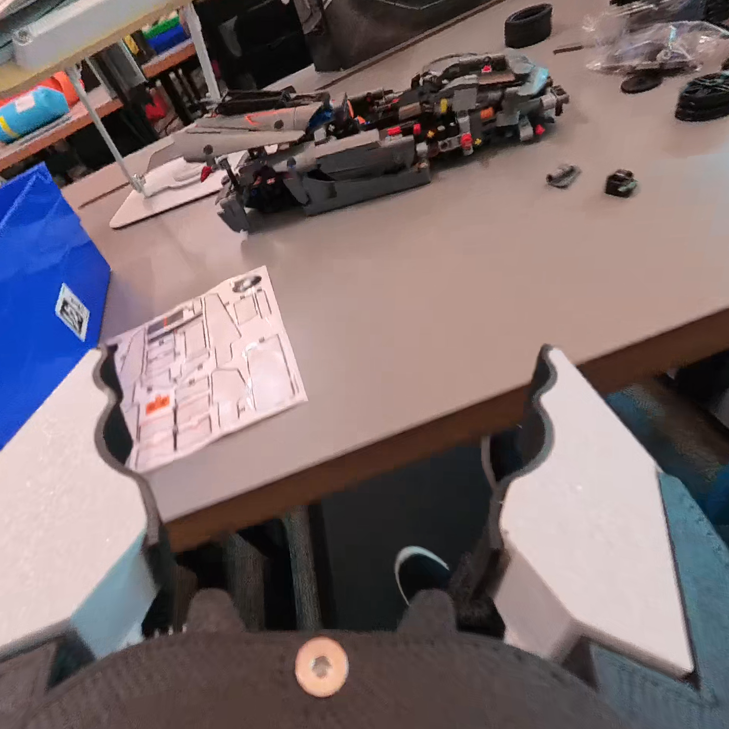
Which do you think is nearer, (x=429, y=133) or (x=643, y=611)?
(x=643, y=611)

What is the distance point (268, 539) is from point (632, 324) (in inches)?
35.50

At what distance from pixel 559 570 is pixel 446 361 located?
0.486 ft

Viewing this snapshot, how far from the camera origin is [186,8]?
1.406 feet

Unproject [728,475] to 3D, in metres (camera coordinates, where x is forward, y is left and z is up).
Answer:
(0.768, -0.607, -0.190)

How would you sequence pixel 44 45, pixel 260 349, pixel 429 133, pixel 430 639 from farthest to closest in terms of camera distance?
pixel 44 45
pixel 429 133
pixel 260 349
pixel 430 639

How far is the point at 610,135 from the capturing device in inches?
11.79

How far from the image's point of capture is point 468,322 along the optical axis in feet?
0.730

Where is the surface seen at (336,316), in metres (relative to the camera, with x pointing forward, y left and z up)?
(0.257, 0.019, 0.029)

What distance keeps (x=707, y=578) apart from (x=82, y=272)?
0.419 metres

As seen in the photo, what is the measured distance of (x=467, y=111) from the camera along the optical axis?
32.0 cm

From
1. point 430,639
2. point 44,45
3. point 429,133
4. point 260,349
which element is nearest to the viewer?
point 430,639

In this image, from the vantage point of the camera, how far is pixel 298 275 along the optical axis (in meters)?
0.301

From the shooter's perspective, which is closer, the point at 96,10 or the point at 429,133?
the point at 429,133

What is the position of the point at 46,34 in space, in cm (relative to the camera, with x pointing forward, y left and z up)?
(34.4, 27.6, 28.5)

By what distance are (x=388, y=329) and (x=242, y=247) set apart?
7.36 inches

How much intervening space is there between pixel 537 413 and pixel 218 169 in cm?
51.4

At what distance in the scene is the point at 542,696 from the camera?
0.157 feet

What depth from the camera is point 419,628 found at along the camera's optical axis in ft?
0.182

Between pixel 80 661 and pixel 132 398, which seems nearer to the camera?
pixel 80 661

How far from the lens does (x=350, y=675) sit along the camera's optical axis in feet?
0.157

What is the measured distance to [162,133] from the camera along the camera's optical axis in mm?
1991

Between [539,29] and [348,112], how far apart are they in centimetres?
24.1
